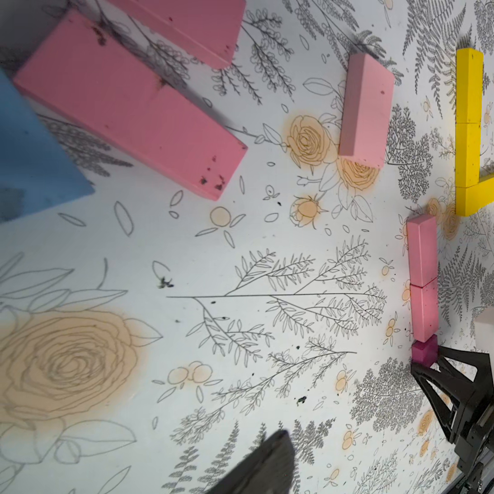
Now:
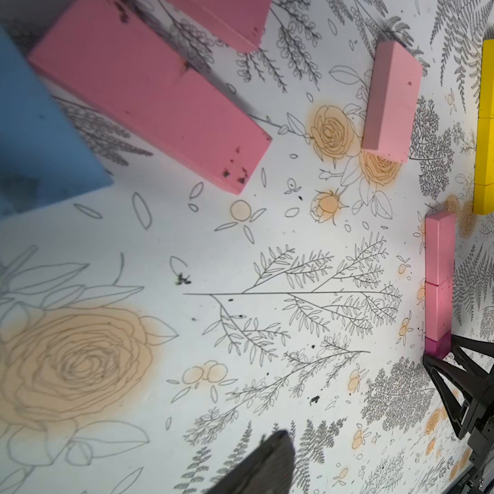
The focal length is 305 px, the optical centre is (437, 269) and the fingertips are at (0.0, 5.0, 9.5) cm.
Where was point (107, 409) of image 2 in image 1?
[94, 409]
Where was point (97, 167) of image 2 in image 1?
[80, 178]
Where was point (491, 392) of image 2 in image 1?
[476, 396]
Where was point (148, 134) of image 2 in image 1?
[127, 146]
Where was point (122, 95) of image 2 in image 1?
[102, 111]
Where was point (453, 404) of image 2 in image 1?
[441, 409]
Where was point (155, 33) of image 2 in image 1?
[132, 54]
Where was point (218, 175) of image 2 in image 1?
[196, 183]
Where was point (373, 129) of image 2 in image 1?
[348, 137]
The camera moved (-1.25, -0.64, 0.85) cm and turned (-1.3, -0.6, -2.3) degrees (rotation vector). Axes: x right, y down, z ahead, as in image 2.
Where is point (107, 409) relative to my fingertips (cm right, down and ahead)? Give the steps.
In image 1: (94, 409)
Lens distortion: small
With the camera's turn undone = (94, 409) rotated by (1.3, 0.6, 2.3) degrees = (99, 386)
Parallax in y = 386 − 409 = -23 px
Pixels from centre = 386 − 269 = 117 px
Depth = (focal length × move down − pixels from centre × move ahead) ÷ parallax = (305 × (-0.64) − 117 × 0.85) ÷ (-23) = (-195.2 − 99.45) ÷ (-23) = -294.65 ÷ (-23) = 12.8 cm
Right of the camera ≈ -13.9 cm
Down from the camera ≈ 5.5 cm
From the fingertips = (right, down, depth) − fingertips = (-13.9, 5.5, 12.8) − (0.0, 5.0, 9.5) = (-13.9, 0.5, 3.3) cm
Between the fingers? no
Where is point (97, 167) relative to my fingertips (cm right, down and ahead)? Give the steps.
In image 1: (80, 178)
Lens distortion: small
With the camera's turn undone = (80, 178) rotated by (1.3, 0.6, 2.3) degrees = (89, 157)
Parallax in y = 157 − 167 = -10 px
Pixels from centre = 157 − 269 = -112 px
Depth = (focal length × move down − pixels from centre × move ahead) ÷ parallax = (305 × (-0.64) − (-112) × 0.85) ÷ (-10) = (-195.2 − (-95.2)) ÷ (-10) = -100 ÷ (-10) = 10.0 cm
Right of the camera ≈ -11.2 cm
Down from the camera ≈ -3.1 cm
From the fingertips = (right, down, depth) − fingertips = (-11.2, -3.1, 10.0) − (0.0, 5.0, 9.5) = (-11.2, -8.1, 0.5) cm
Between the fingers? no
